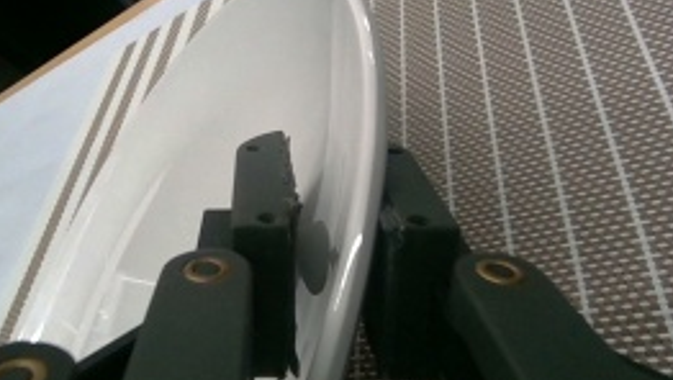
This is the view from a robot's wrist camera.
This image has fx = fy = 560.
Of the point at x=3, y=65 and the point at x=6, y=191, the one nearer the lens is the point at x=6, y=191.
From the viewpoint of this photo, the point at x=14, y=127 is 0.40 meters away.
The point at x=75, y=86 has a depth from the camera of 0.37 meters.
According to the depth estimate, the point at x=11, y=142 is 0.38 meters from the camera.
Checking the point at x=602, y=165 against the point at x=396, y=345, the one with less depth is the point at x=396, y=345.
